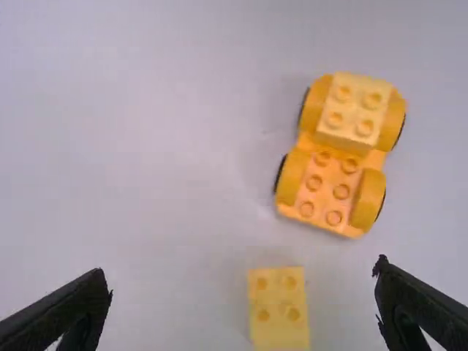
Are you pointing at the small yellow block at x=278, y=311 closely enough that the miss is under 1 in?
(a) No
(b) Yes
(a)
